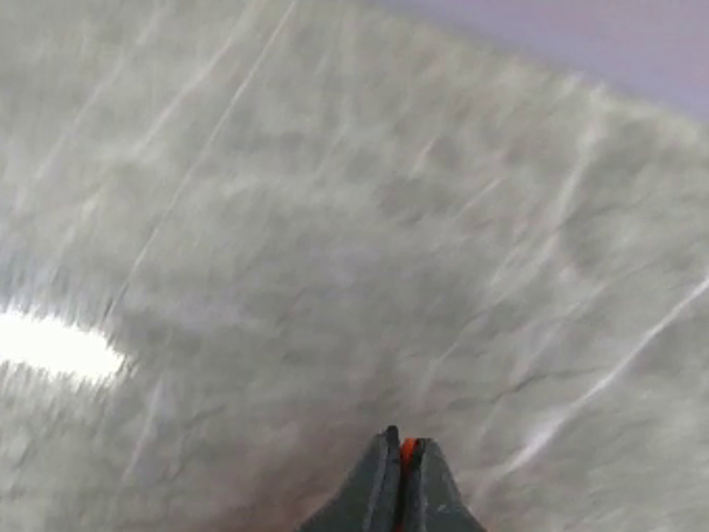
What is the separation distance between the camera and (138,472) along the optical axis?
0.742ft

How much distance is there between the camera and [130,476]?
8.89 inches

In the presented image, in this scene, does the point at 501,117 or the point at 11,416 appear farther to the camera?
the point at 501,117

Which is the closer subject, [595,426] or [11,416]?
[11,416]

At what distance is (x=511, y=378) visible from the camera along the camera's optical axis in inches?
9.91

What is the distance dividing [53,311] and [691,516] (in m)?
0.21

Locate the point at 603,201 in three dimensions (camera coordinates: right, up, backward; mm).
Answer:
(81, 21, -263)

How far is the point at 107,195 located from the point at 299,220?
0.05 m

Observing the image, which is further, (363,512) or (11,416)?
(11,416)

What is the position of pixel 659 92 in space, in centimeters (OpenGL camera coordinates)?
(10.2, 5.8, -26.9)

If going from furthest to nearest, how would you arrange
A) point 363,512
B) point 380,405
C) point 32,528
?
point 380,405 > point 32,528 > point 363,512

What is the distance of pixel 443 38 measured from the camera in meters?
0.26

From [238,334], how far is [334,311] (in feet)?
0.09

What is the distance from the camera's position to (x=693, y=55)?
26.0cm

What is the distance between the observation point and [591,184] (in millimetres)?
263

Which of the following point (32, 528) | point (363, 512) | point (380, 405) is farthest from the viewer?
point (380, 405)

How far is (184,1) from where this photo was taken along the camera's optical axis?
0.24 m

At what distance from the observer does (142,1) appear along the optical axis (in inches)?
9.37

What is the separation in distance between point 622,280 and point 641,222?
0.068 feet

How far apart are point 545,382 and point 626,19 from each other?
11.6 centimetres

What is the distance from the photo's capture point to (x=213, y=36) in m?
0.24

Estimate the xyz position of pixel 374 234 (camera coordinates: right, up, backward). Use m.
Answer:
(0.006, 0.009, -0.246)

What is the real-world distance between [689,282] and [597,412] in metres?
0.06
